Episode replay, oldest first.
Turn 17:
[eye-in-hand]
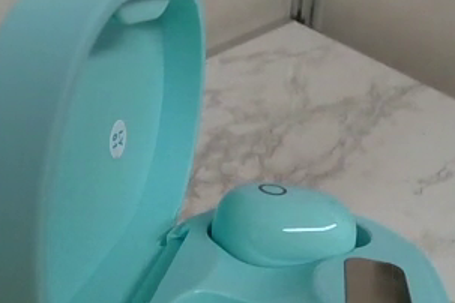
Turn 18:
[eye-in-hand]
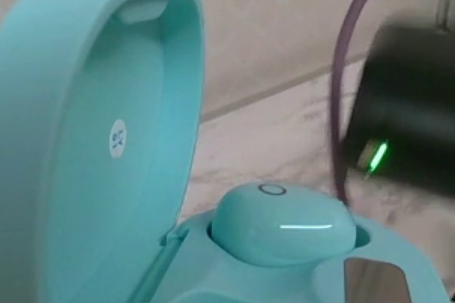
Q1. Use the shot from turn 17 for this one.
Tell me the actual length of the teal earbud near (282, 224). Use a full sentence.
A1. Along its longest axis, the teal earbud near (282, 224) measures 2.1 cm.

